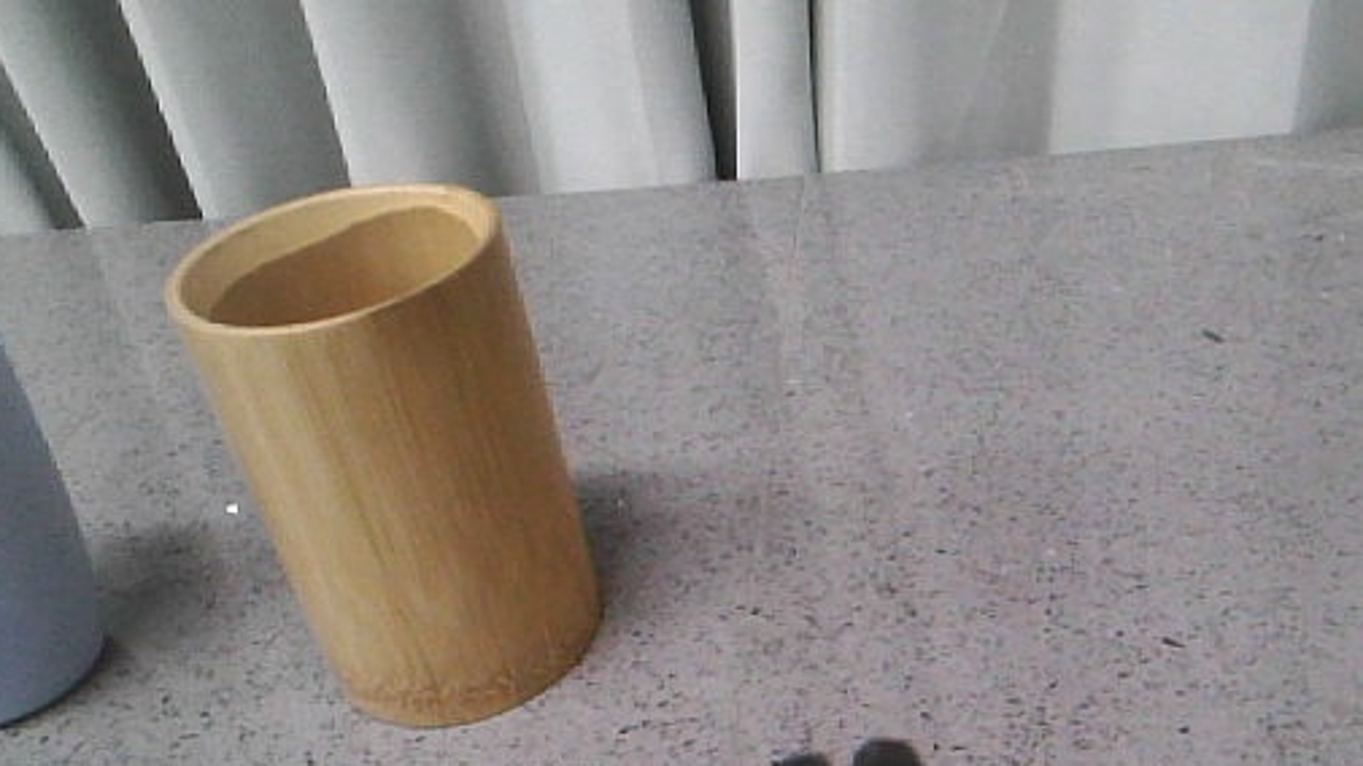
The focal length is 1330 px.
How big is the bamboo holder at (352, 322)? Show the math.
Physical size ≈ 14.8 cm
Edges: (315, 198), (465, 722)
Size in the image = √((465 - 315)² + (722 - 198)²) = 545 px
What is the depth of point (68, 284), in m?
0.642
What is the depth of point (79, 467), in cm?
50.7
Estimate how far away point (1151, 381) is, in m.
0.488
